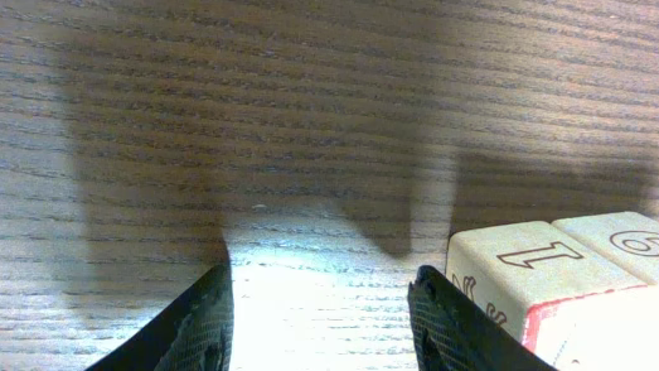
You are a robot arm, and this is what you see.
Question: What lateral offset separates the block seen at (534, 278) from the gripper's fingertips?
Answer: My estimate is 4.7 cm right.

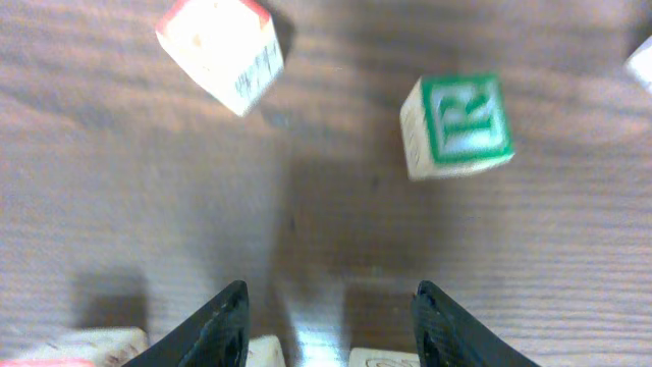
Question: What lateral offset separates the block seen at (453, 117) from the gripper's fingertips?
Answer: My estimate is 4.2 cm right.

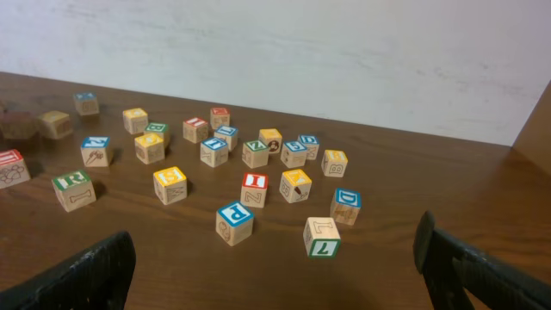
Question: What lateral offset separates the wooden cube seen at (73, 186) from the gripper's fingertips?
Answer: My estimate is 21.4 cm left.

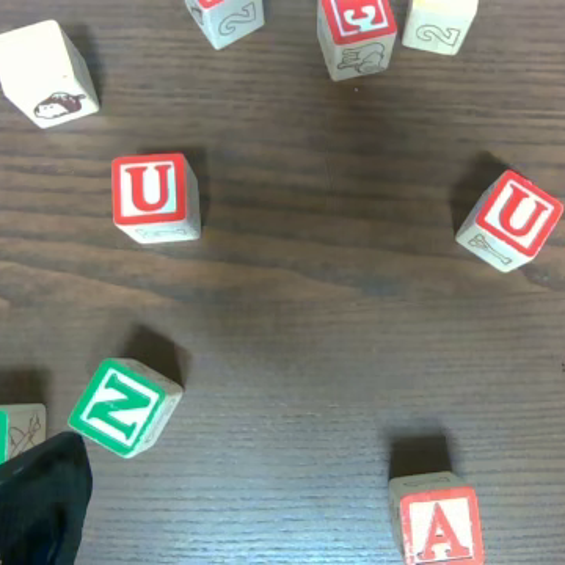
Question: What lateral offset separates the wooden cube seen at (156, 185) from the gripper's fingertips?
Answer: My estimate is 7.1 cm left.

